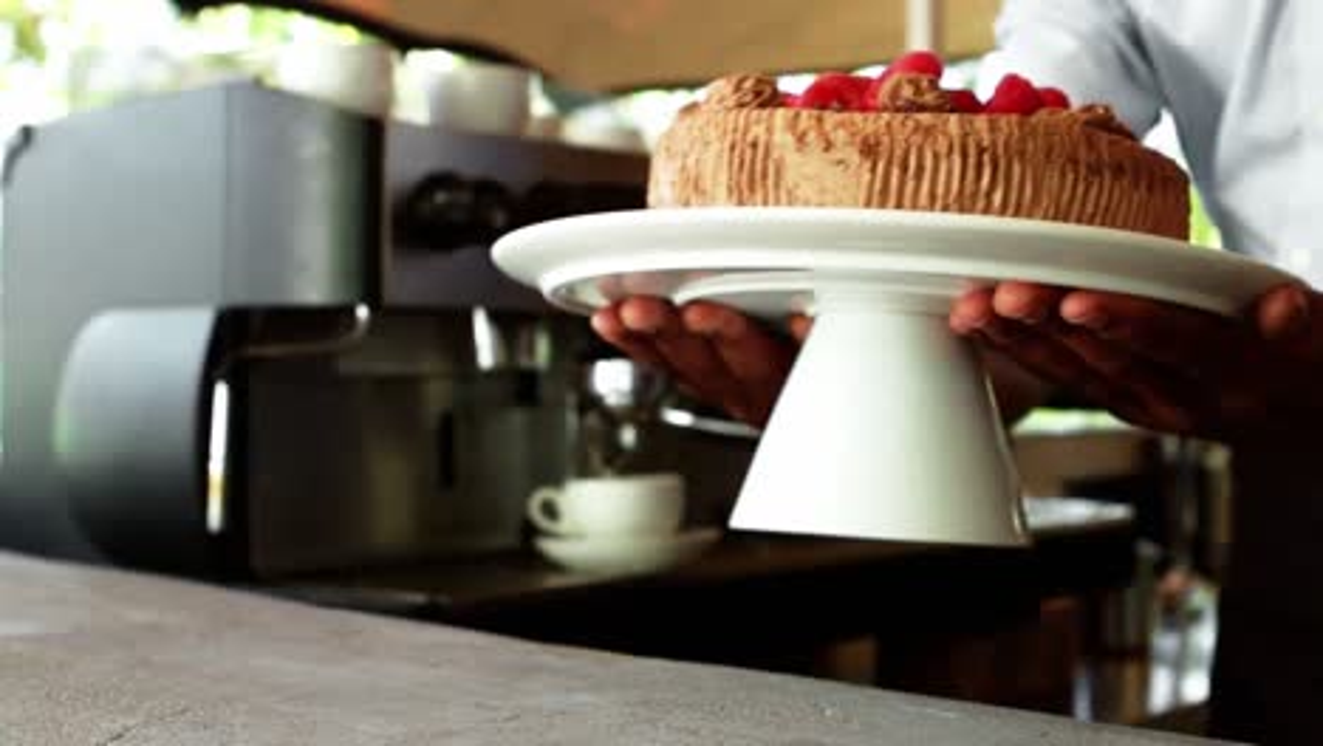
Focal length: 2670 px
distance from pixel (286, 111) to the white coffee cup at (609, 507): 0.40 meters
dist the round cake at (914, 151) to the white cake stand at (869, 340): 0.10 meters
depth of the white coffee cup at (609, 507): 1.99 meters
the white cake stand at (869, 340) camera distance: 1.19 meters
the saucer depth from viewpoint: 1.97 meters
more remote of the round cake and pixel (1216, 145): pixel (1216, 145)
distance from the saucer at (626, 552) to pixel (151, 462): 0.37 meters
measured distance pixel (645, 40) to pixel (1216, 145): 1.13 meters
